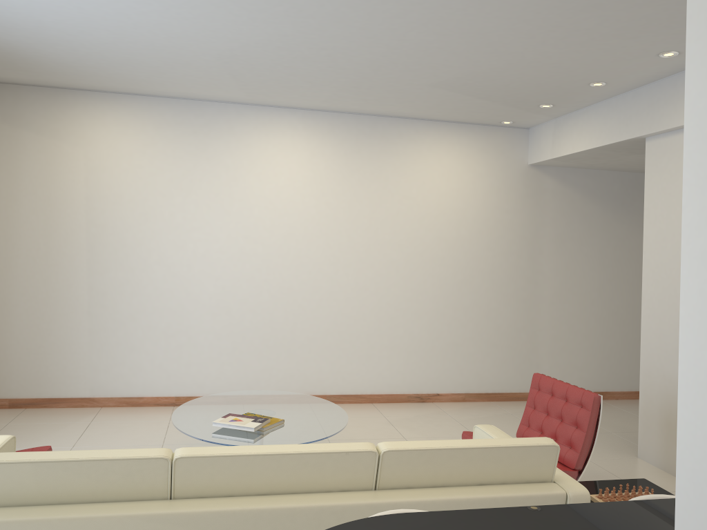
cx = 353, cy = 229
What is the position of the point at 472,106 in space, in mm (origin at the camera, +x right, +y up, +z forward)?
(1219, 1252, 6256)

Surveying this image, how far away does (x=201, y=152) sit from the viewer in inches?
252

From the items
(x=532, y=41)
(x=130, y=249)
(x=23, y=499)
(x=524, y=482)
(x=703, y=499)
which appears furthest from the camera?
(x=130, y=249)

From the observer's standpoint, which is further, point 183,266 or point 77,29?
point 183,266

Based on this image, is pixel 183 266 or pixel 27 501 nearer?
pixel 27 501

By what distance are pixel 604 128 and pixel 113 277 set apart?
5033 millimetres

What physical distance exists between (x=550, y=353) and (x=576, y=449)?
11.0 feet

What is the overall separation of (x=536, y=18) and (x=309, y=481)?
3049 mm

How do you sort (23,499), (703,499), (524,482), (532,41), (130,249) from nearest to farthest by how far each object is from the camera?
(703,499) → (23,499) → (524,482) → (532,41) → (130,249)

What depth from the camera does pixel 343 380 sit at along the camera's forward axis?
21.9ft

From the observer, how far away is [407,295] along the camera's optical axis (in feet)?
22.5

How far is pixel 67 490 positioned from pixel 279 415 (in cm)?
255

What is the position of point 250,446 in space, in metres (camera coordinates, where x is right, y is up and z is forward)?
(-0.40, -0.83, 2.34)

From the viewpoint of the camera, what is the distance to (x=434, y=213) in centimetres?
694

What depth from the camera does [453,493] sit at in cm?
243

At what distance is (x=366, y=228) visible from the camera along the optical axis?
22.2 feet

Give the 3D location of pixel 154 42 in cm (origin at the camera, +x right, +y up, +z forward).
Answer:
(-151, 141, 463)

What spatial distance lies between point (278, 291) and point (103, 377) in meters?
1.94

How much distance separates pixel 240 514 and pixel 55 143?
5.03 metres

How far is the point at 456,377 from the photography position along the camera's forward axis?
6948 millimetres

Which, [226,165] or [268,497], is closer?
[268,497]

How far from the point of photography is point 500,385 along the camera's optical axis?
706cm

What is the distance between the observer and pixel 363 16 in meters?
3.94
